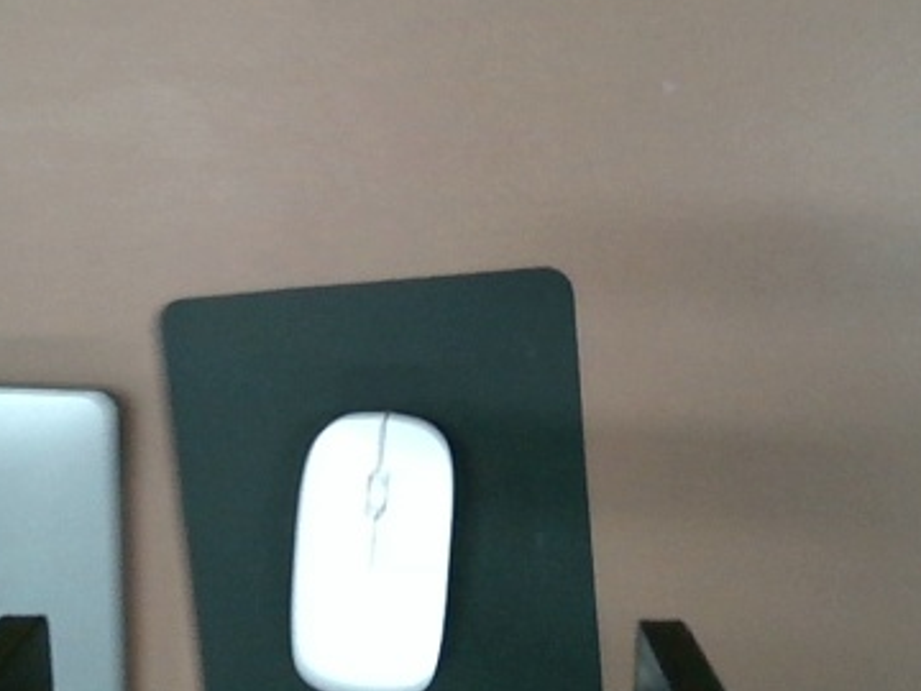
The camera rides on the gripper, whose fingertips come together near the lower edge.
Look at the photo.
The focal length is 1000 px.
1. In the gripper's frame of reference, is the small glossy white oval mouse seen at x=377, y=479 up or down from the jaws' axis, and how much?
Down 2.3 centimeters
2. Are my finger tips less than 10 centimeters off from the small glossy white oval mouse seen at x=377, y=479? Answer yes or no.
No
